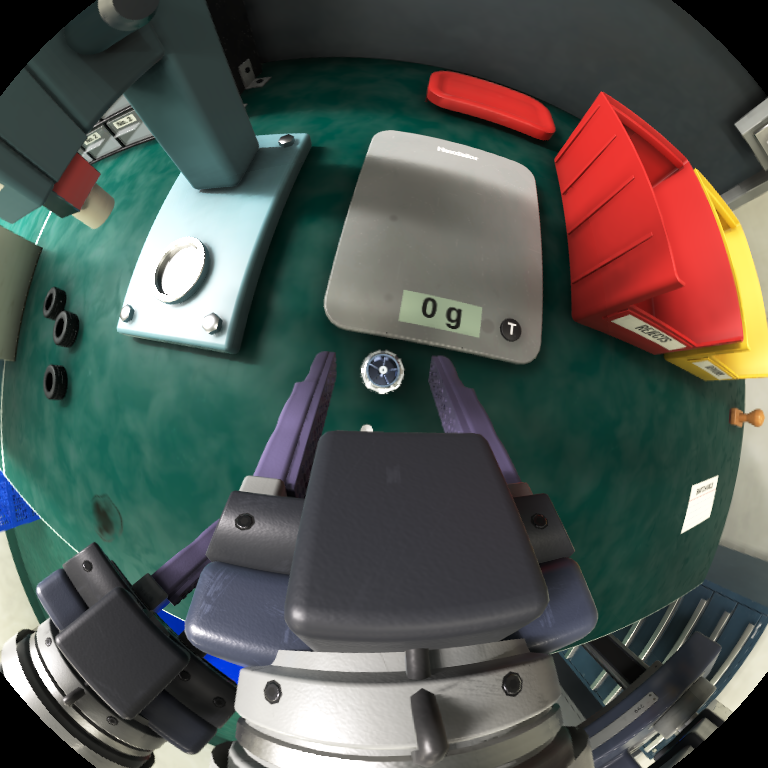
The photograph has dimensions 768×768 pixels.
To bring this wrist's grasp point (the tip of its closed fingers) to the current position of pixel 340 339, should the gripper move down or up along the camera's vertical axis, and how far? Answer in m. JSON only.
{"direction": "up", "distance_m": 0.023}

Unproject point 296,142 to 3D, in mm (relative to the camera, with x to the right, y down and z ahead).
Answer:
(-84, -232, 200)

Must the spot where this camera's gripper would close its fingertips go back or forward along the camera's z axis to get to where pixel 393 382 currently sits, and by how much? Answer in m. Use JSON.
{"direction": "forward", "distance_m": 0.024}

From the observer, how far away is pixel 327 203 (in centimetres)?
22.0

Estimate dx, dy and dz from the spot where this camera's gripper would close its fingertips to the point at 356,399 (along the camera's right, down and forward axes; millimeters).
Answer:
(-20, 22, 43)

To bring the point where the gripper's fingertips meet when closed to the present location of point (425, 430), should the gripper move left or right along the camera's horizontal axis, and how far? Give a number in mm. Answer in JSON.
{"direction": "right", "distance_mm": 31}

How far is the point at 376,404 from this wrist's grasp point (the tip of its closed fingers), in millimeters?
51

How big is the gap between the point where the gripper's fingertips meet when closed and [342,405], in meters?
0.06

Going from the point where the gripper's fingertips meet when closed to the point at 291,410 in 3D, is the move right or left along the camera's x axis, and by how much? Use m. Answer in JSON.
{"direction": "left", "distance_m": 0.036}

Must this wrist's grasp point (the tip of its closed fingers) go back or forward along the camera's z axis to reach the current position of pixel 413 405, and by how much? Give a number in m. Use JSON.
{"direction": "forward", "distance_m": 0.045}

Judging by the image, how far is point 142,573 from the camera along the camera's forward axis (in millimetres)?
188

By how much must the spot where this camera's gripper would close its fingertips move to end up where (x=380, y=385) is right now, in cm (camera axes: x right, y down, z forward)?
(-0.2, 1.1, 2.4)

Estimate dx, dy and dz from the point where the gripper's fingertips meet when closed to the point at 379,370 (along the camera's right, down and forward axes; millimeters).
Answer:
(-3, 1, 21)

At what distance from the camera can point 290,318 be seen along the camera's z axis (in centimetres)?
21.2

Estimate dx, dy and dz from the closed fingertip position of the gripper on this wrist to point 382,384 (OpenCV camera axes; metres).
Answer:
(-0.001, 0.011, 0.037)

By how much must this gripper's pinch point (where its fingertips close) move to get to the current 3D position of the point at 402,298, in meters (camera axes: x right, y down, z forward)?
(0.014, -0.050, 0.031)

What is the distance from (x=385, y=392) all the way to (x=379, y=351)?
0.03 m

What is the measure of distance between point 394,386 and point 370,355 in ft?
0.09

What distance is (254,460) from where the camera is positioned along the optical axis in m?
0.20

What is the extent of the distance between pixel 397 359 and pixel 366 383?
0.03 metres
